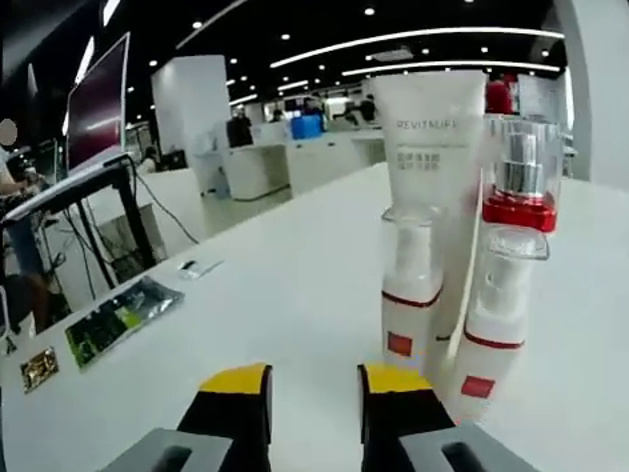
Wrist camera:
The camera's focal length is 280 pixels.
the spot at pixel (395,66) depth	180 inches
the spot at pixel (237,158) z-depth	136 inches
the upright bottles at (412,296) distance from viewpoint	5 inches
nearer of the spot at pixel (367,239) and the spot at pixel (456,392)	the spot at pixel (456,392)
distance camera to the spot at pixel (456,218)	5 inches
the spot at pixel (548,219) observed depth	3 inches
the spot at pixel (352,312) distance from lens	10 inches
